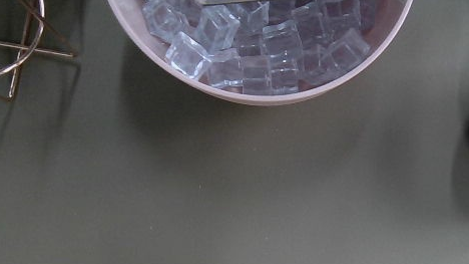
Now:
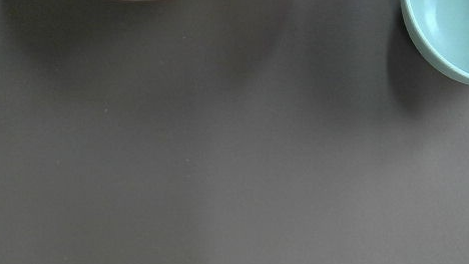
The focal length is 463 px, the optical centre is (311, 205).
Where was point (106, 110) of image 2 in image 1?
[200, 187]
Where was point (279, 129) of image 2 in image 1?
[350, 220]
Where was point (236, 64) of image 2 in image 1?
[319, 158]
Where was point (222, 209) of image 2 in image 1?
out of view
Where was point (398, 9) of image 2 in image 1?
[466, 124]
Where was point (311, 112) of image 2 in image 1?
[380, 207]
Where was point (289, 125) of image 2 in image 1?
[359, 217]
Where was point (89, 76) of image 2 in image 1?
[189, 155]
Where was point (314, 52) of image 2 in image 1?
[388, 155]
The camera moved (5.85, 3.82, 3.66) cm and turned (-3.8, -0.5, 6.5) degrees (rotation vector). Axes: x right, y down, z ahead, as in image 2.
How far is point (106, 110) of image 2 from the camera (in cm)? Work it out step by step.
Same point in image 1: (200, 187)
Lens distortion: small
Corrected for the turn = (200, 187) rotated by (3.8, 0.5, -6.5) degrees = (201, 169)
Parallax in x = 201 - 106 = 95 px
Pixels from centre = 201 - 311 = -110 px
Depth = (focal length * move right - pixels from centre * move ahead) / parallax = (463 * 5.85 - (-110) * 3.66) / 95 = (2708.55 - (-402.6)) / 95 = 3111.15 / 95 = 32.7 cm
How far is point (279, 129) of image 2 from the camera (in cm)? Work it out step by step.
Same point in image 1: (350, 220)
Lens distortion: small
Corrected for the turn = (350, 220) rotated by (3.8, 0.5, -6.5) degrees = (354, 185)
Parallax in x = 354 - 279 = 75 px
Pixels from centre = 354 - 311 = 43 px
Depth = (focal length * move right - pixels from centre * move ahead) / parallax = (463 * 5.85 - 43 * 3.66) / 75 = (2708.55 - 157.38) / 75 = 2551.17 / 75 = 34.0 cm
